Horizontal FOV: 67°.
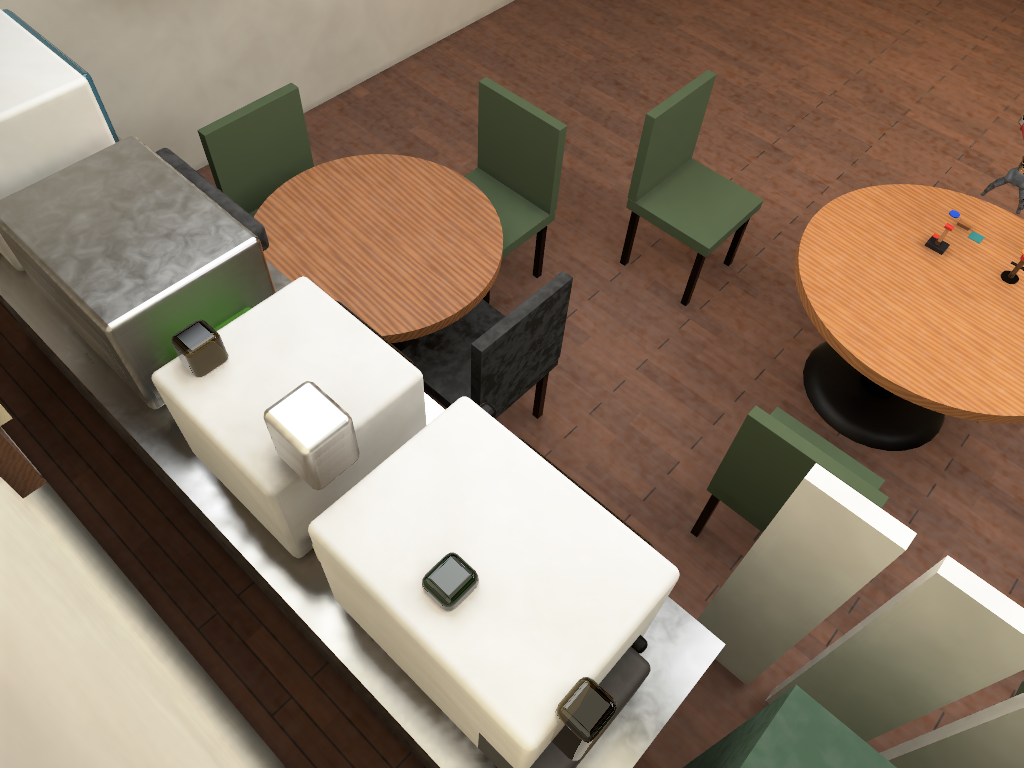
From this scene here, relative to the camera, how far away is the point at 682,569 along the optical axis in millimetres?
3178

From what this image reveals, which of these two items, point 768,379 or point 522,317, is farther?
point 768,379

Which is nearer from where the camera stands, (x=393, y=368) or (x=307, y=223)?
(x=393, y=368)

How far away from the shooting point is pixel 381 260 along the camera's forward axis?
310.1 cm

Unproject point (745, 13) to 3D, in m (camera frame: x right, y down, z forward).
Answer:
(1.703, -2.703, 5.659)

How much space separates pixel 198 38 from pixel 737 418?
3.281 metres

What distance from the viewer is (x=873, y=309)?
305.4cm

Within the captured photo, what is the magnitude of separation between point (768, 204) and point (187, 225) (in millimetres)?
3335

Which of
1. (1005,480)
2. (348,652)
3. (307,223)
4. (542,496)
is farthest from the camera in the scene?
(1005,480)

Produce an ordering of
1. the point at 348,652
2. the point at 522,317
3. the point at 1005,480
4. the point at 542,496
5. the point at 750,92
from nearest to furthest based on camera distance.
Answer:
the point at 542,496 → the point at 348,652 → the point at 522,317 → the point at 1005,480 → the point at 750,92

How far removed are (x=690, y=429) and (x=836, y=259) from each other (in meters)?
0.963

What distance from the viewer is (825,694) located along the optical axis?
2537 millimetres

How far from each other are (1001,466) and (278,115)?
11.831 feet

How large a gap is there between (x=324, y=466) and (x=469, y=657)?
0.527m

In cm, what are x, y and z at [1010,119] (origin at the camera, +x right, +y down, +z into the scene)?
(326.0, -173.0, 507.3)

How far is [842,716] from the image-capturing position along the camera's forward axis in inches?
100.22

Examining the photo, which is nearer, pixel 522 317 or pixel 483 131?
pixel 522 317

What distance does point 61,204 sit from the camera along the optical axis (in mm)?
2297

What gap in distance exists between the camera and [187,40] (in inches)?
153.62

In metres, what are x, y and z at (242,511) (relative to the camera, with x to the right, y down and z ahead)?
(-0.763, 0.361, 2.196)

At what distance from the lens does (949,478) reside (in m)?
3.489

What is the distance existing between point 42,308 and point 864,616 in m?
3.238

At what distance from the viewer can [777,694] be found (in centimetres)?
277.5
